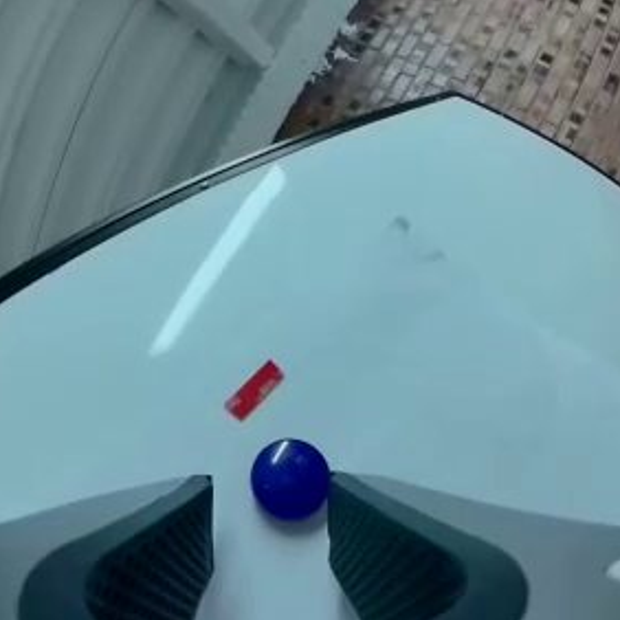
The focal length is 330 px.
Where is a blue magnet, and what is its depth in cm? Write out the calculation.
Location: (291, 480)
Opposite edges: (291, 440), (291, 522)
Apparent size = 522 − 440 = 82 px
Actual size ≈ 2.7 cm
Distance from the camera = focal length × actual size ÷ apparent size = 330 × 2.7 ÷ 82 = 10.9 cm
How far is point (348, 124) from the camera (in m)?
0.305
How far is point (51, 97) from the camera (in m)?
0.933
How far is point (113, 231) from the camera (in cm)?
18.1
